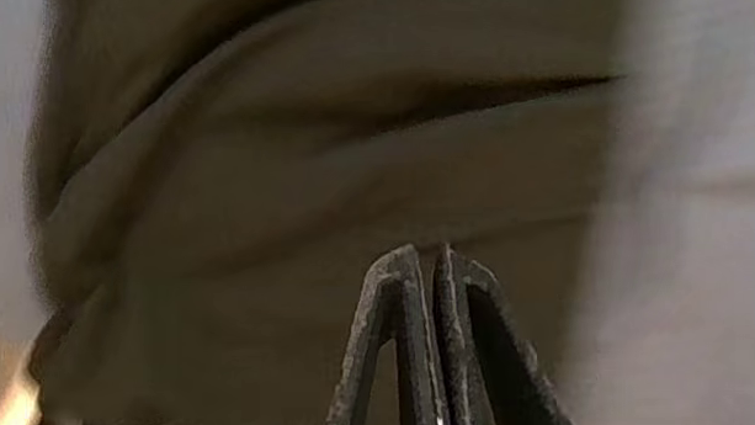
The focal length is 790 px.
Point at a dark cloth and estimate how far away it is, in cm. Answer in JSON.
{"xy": [329, 90], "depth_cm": 31.0}
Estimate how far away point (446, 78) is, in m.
0.300
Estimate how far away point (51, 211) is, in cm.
36.1
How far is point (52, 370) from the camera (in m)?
0.366
